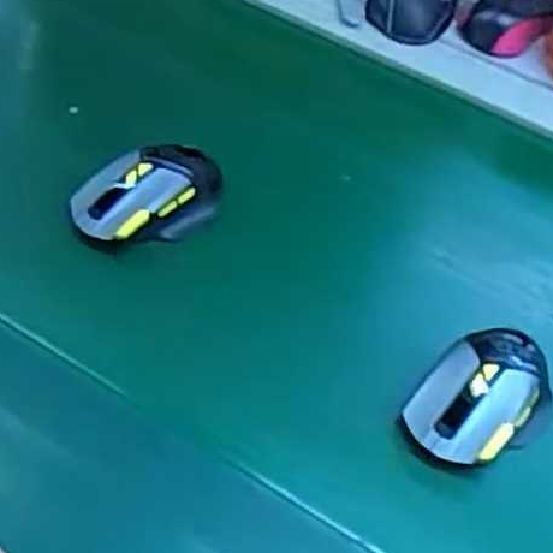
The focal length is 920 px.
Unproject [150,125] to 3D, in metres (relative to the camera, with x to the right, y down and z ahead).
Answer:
(-0.097, -0.117, 0.709)

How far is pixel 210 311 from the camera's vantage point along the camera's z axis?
62.7 cm

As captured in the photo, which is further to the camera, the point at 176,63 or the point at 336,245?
the point at 176,63

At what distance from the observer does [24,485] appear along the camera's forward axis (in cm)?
53.5

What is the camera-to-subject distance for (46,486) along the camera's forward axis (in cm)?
53.6

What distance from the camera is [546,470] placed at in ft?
1.908

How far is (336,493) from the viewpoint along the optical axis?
55.0cm

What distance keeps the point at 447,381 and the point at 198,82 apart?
0.335 metres

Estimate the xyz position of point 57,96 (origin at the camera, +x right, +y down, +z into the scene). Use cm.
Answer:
(-18.0, -14.7, 74.5)

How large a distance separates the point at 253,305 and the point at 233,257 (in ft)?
0.150

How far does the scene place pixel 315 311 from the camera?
629 millimetres

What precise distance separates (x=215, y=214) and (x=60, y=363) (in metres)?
0.163

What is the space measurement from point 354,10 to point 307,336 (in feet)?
1.071

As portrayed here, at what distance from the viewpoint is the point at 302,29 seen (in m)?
0.816

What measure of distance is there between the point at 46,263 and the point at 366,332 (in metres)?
0.227

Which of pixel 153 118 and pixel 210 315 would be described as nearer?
pixel 210 315

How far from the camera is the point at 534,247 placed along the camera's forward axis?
0.682 meters

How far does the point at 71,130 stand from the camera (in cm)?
71.7

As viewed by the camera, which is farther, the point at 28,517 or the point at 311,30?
the point at 311,30

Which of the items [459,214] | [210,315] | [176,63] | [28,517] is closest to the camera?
[28,517]

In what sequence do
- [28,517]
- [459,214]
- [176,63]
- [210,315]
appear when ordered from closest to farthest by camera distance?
[28,517] → [210,315] → [459,214] → [176,63]

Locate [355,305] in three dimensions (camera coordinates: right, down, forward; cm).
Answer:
(5.3, 2.0, 63.2)

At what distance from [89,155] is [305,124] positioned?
171 millimetres
